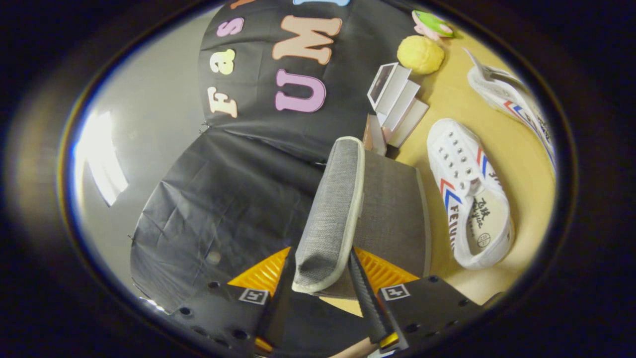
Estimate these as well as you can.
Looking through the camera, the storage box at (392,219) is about 8.1 inches away.
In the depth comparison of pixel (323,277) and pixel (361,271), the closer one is pixel (361,271).
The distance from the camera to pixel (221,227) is 32.4 inches.
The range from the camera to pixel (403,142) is 15.6 inches.
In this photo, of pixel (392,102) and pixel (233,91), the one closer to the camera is pixel (392,102).
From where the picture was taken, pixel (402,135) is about 15.2 inches away.
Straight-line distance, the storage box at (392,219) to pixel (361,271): 5.2 inches.
